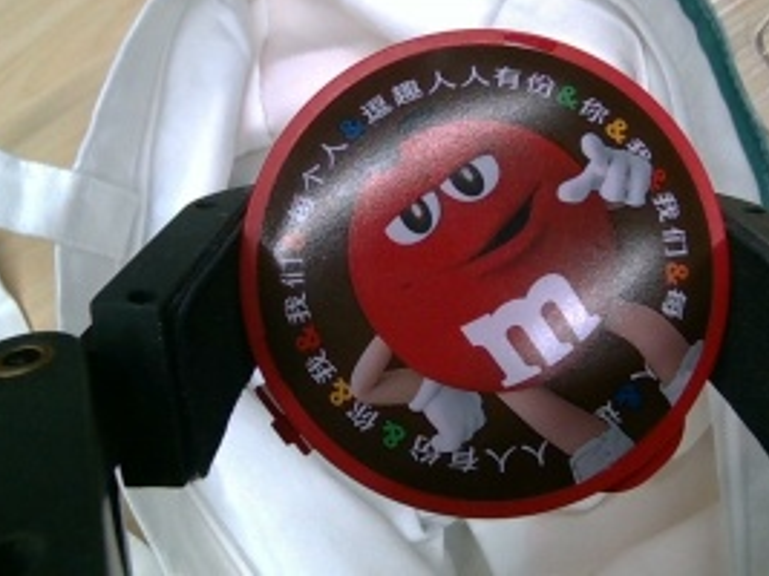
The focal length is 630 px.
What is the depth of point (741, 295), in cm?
8.6
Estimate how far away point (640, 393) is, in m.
0.085
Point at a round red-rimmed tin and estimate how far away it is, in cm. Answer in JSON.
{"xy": [485, 252], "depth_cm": 8.5}
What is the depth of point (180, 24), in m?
0.236
